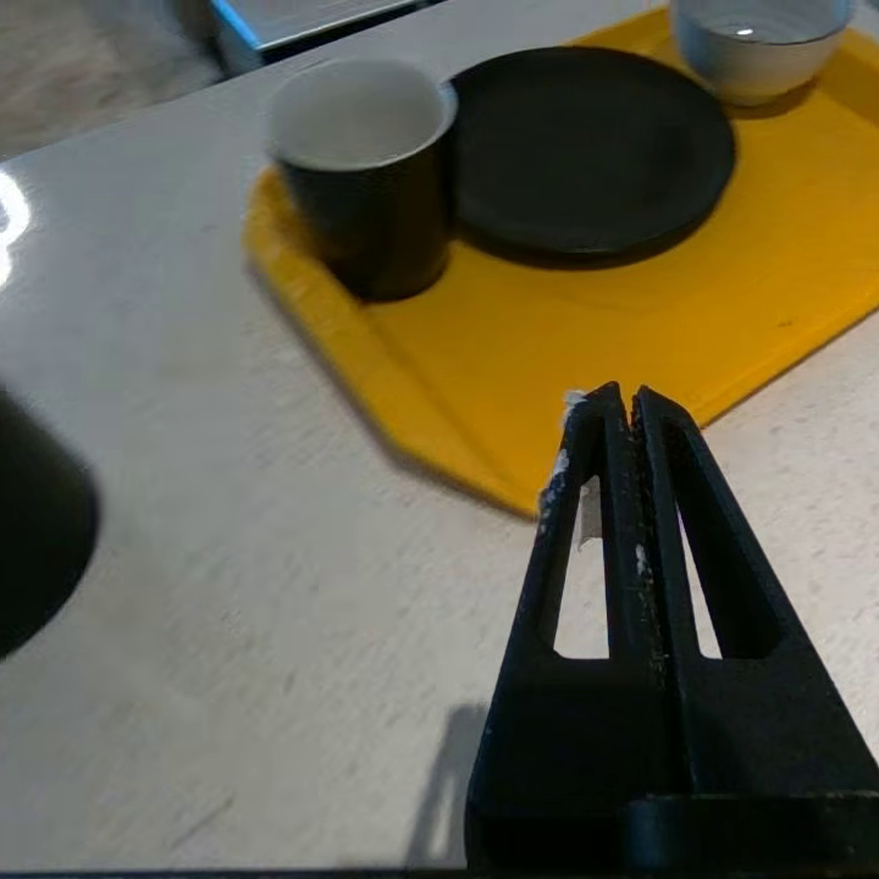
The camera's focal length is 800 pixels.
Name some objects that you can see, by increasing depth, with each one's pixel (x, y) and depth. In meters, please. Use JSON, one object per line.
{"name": "black cup", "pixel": [360, 147], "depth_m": 0.422}
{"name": "black plate", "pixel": [603, 155], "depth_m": 0.499}

